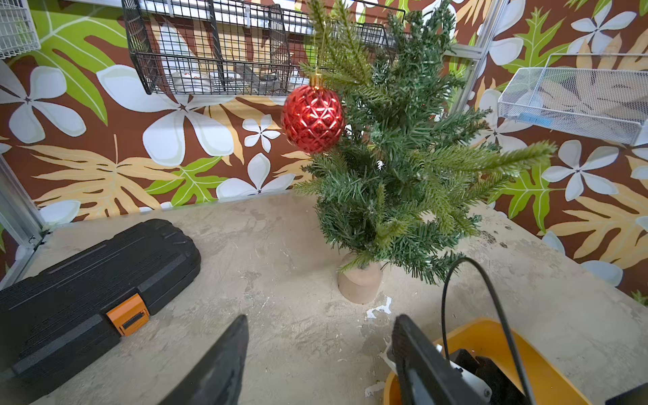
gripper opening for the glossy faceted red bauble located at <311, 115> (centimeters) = 5.4
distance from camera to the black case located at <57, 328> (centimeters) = 26.7
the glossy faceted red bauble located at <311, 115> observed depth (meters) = 0.185
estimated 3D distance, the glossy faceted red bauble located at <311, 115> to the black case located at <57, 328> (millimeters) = 376
